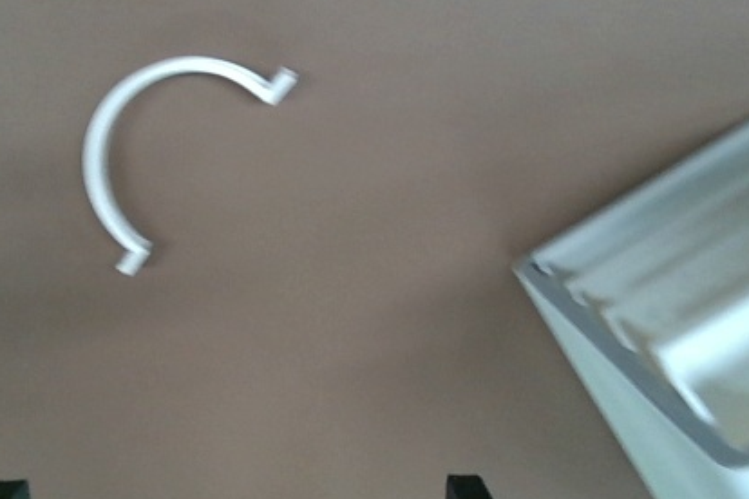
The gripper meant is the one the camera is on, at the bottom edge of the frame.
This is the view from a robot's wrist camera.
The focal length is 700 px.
Measure how far the white curved plastic strip sits above or below the gripper's centerline in the wrist view. [inches] Return JSON. Use signs: + is up. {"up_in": 5.1}
How deep is the white curved plastic strip relative to the fingertips, in the gripper's pointing direction (inches)? Return JSON. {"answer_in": 14.3}
